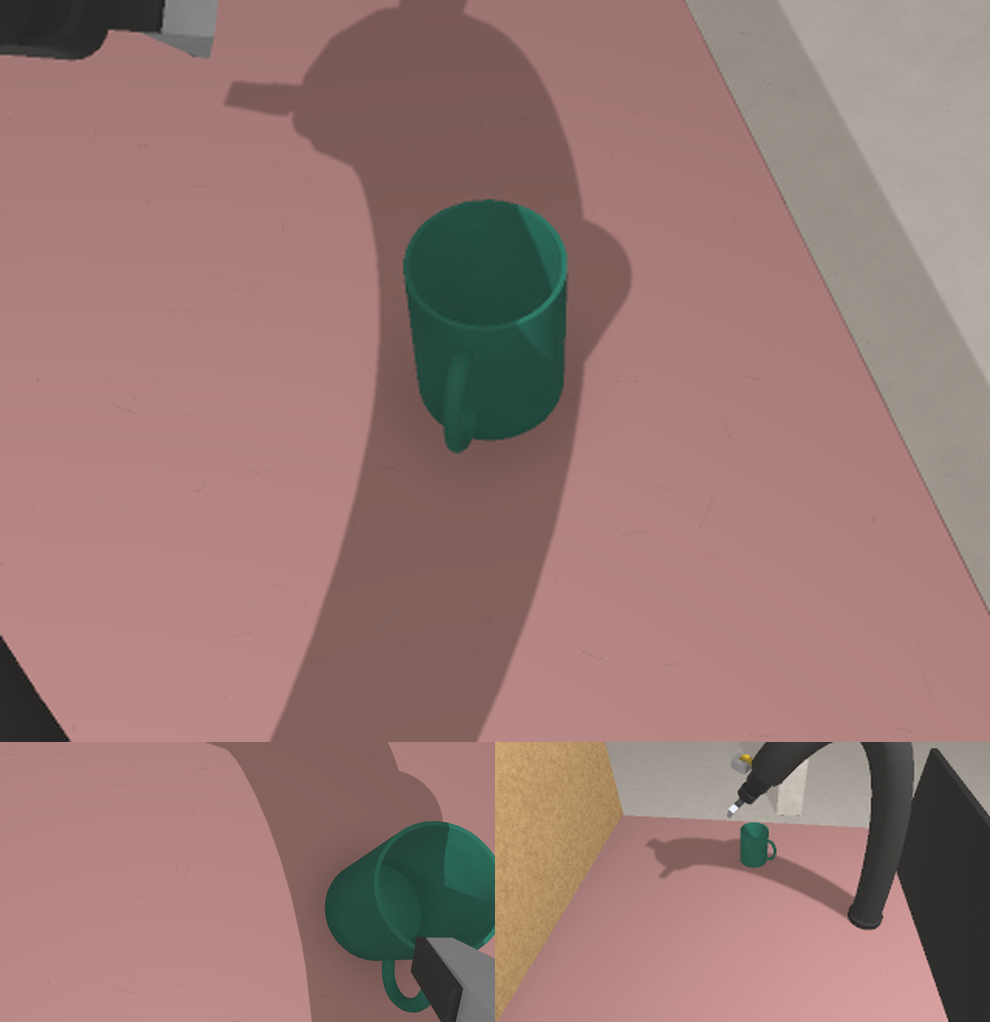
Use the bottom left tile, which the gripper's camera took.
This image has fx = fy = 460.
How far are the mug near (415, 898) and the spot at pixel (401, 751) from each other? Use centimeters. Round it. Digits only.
14

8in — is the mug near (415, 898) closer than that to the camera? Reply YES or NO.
NO

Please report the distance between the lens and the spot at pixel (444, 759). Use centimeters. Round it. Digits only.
43

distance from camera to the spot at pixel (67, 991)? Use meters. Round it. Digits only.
0.36

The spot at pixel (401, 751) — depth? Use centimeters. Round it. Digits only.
43

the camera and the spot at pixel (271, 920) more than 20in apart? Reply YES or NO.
NO

